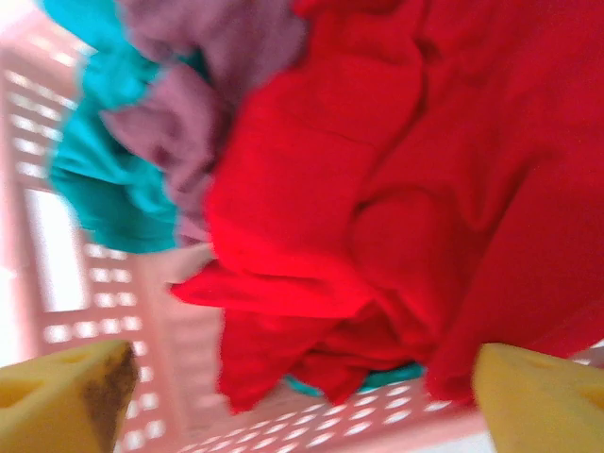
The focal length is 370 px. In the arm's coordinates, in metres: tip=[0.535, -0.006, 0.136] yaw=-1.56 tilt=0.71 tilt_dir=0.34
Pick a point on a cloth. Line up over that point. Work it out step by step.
Cloth: at (114, 189)
Going straight down, the gripper lands at: (351, 333)
Error right in the image ~ -0.134 m
Error up in the image ~ 0.077 m
Image right, in the arm's axes = (cos(yaw), sin(yaw)) = (cos(-1.56), sin(-1.56)) = (0.011, -1.000)
Image up, in the arm's axes = (-sin(yaw), cos(yaw)) = (1.000, 0.011)
Move = error right * image right + error up * image up = -0.134 * (0.011, -1.000) + 0.077 * (1.000, 0.011) = (0.076, 0.135) m
Target = tip + move = (0.535, -0.006) + (0.076, 0.135) = (0.611, 0.129) m
Distance to move = sqrt(0.076**2 + 0.135**2) = 0.155 m
Lined up before moving (within 0.02 m)? 0.155 >= 0.02, so no
